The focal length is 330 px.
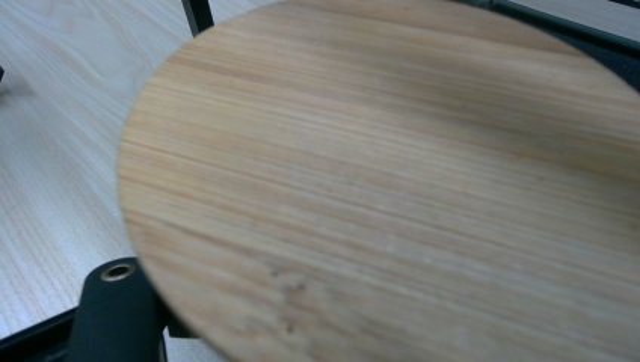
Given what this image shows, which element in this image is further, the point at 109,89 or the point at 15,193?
the point at 109,89

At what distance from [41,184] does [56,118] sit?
50 millimetres

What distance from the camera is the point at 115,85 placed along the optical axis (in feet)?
0.67

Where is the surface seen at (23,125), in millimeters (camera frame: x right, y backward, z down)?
(-164, -180, -30)

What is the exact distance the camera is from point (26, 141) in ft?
0.57

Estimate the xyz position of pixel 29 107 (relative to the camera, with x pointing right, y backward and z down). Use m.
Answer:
(-0.169, -0.189, -0.042)

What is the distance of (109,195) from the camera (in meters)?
0.15

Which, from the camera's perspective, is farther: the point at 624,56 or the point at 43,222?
the point at 624,56

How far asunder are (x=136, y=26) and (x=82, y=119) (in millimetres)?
108

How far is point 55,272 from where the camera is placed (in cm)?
12.8

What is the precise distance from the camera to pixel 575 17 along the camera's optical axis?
27.8 cm

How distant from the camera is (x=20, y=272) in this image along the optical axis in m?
0.13

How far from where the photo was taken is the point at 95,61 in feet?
0.72

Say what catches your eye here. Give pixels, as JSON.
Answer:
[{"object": "round wooden lid", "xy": [393, 181]}]

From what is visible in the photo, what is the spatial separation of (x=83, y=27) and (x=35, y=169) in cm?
14.7

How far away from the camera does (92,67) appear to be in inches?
8.49

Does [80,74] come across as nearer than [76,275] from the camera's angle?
No

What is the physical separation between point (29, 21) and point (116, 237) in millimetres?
232
